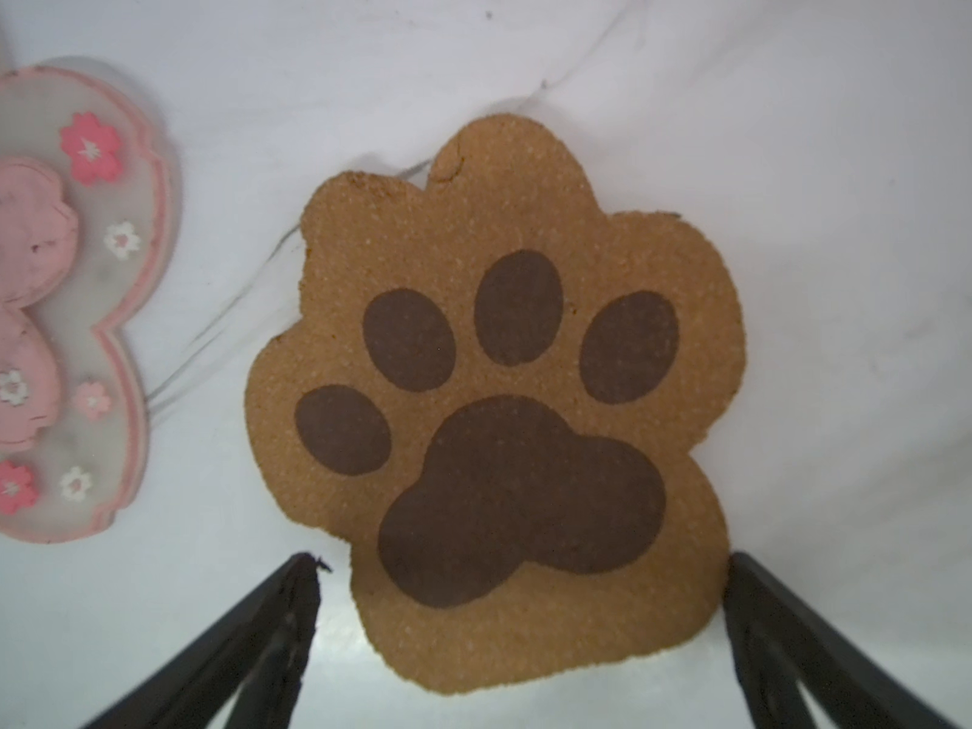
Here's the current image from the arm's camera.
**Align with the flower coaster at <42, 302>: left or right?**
left

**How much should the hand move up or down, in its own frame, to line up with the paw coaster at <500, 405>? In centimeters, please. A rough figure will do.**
up 3

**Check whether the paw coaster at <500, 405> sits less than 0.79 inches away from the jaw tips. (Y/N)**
N

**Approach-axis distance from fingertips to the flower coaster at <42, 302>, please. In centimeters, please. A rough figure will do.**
4

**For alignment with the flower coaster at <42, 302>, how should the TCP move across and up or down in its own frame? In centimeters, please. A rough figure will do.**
left 13, up 5

